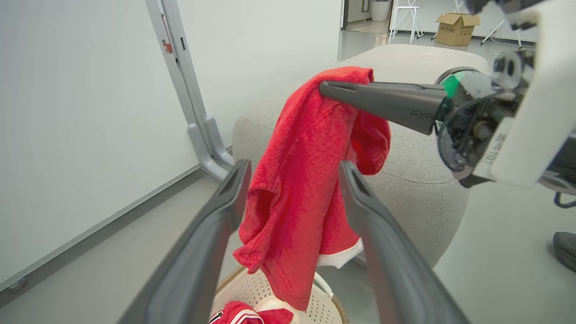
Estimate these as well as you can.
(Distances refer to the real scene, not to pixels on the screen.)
**Distance between pixel (181, 218) and pixel (502, 215) please**
1.028 meters

**Which is closer to the camera if you compare pixel (181, 218) and pixel (301, 146)?**
pixel (301, 146)

**Distance of pixel (116, 233) from the lens?**
0.677 meters

**how far away is pixel (490, 205) from the camera in this shot**
0.710 meters

**What's the distance to pixel (502, 215) from the camera position?**
0.677 meters

**Give the depth of pixel (508, 119) relative to the camera.**
0.096 meters

